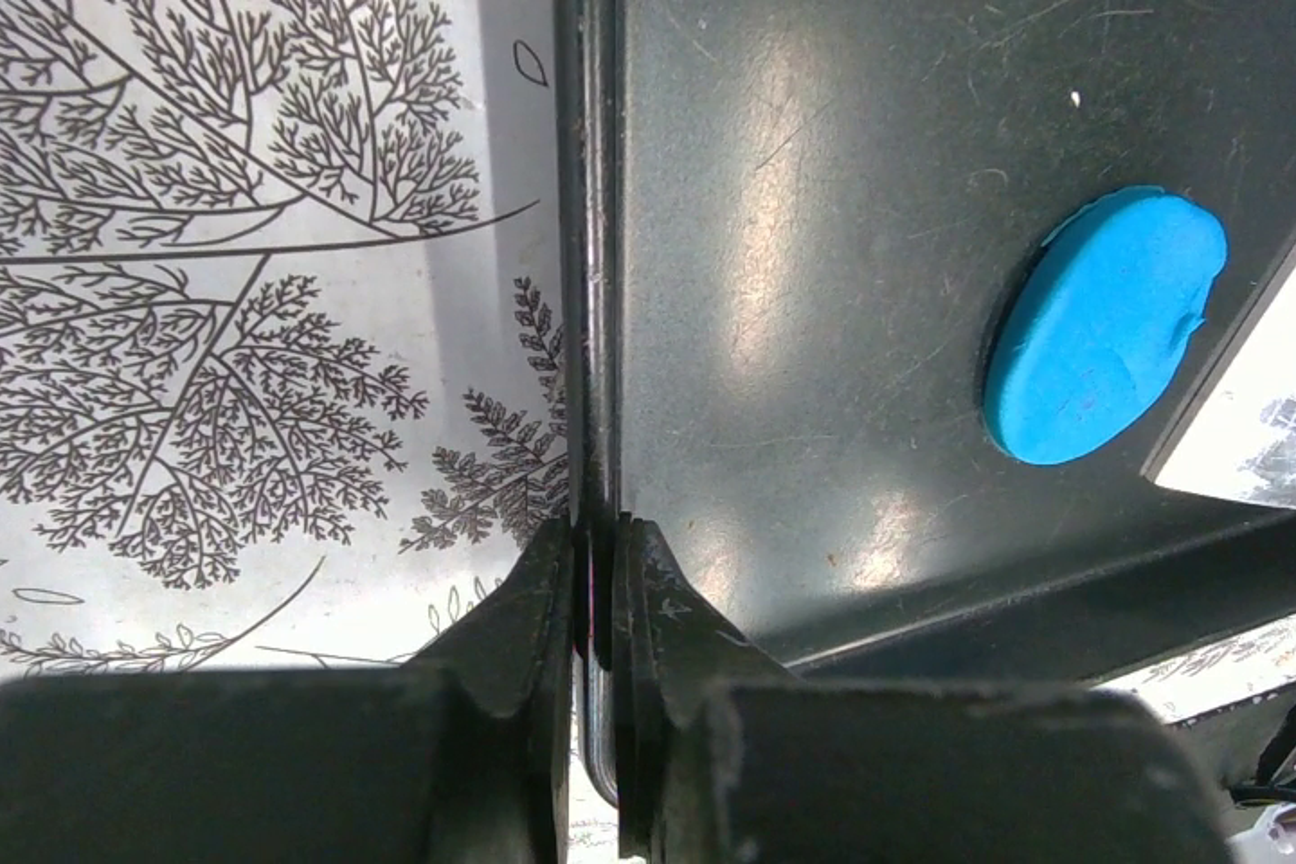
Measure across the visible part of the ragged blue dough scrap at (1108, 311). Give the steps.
Actual size ≈ 6.2 cm
Edges: (1031, 462), (1169, 194)
Size in the image = √((1169 - 1031)² + (462 - 194)²) = 301 px
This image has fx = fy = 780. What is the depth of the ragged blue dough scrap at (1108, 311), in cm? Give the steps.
Depth = focal length · actual size / size in the image = 780 · 6.2 / 301 = 16.1 cm
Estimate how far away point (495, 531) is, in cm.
14.7
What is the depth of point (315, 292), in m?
0.115
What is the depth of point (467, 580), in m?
0.150
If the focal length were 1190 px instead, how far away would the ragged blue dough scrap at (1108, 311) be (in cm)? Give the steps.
Depth = focal length · actual size / size in the image = 1190 · 6.2 / 301 = 24.5 cm
